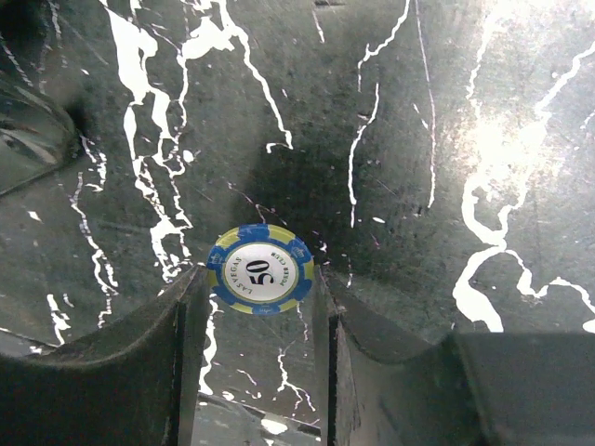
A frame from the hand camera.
Query: How far into the scene is the point at (269, 68), counting from the camera?
Result: approx. 13.9 cm
Query: What's the z-distance of the point at (99, 154) from the camera?
Result: approx. 17.1 cm
Query: The point at (99, 24) vs the point at (250, 342): is the first one nearer the camera? True or false?
Result: true
Query: I'm trying to tell which is farther from the camera, the point at (304, 269) or the point at (198, 207).
Result: the point at (198, 207)
Query: Estimate how far from the lens the point at (531, 55) is.
Result: approx. 12.0 cm
